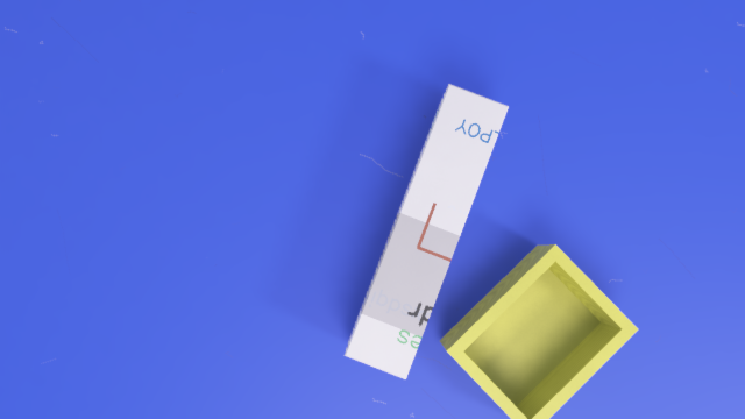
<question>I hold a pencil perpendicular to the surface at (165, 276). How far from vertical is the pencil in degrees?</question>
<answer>About 0°.</answer>
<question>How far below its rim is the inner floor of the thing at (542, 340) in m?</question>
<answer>About 0.030 m.</answer>
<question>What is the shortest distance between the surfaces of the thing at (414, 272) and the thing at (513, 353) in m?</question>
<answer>About 0.017 m.</answer>
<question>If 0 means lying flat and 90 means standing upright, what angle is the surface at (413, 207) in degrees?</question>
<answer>About 0°.</answer>
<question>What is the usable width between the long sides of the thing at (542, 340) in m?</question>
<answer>About 0.052 m.</answer>
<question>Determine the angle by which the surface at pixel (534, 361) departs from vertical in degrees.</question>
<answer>About 90°.</answer>
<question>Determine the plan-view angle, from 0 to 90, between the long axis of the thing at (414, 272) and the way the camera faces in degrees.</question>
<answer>About 22°.</answer>
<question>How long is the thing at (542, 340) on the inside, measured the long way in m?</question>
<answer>About 0.072 m.</answer>
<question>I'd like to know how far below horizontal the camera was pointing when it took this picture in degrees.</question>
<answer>About 86°.</answer>
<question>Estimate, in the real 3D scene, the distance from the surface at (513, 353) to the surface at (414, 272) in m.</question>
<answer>About 0.089 m.</answer>
